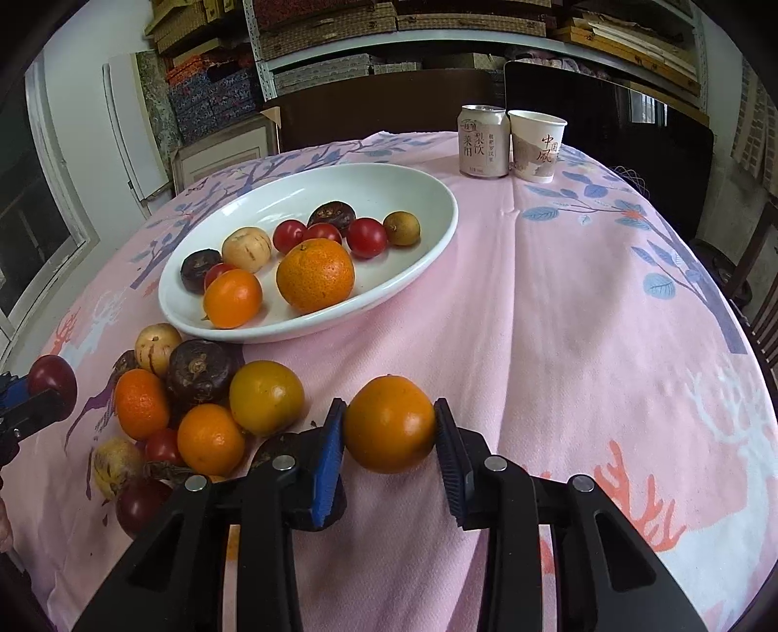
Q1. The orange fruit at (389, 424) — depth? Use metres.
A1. 0.099 m.

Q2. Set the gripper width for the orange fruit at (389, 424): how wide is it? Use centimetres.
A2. I'd estimate 3.3 cm.

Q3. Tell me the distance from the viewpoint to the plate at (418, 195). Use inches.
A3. The plate at (418, 195) sits about 9.9 in away.

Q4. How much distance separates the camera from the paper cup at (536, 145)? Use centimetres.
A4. I'd say 26.2 cm.

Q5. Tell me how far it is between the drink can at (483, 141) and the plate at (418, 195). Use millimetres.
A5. Roughly 128 mm.

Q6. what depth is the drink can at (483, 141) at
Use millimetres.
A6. Maybe 282 mm.

